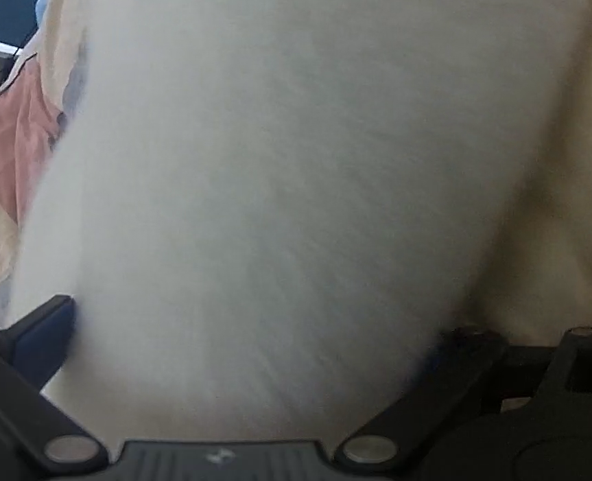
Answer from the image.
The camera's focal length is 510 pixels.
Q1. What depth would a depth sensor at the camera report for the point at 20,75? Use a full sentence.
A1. Relative to the camera, the point at 20,75 sits at a depth of 49.4 centimetres.

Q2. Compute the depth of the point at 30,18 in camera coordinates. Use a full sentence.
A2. From the lens, the point at 30,18 is about 104.9 centimetres away.

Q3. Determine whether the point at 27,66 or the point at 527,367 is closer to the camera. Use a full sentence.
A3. Looking at the point at 27,66 and the point at 527,367, what sits nearer the lens is the point at 527,367.

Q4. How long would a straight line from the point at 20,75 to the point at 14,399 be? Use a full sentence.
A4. The actual distance between the point at 20,75 and the point at 14,399 is close to 55.0 centimetres.

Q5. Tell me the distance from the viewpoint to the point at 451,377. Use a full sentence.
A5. In camera coordinates, the point at 451,377 has a depth of 8.0 centimetres.

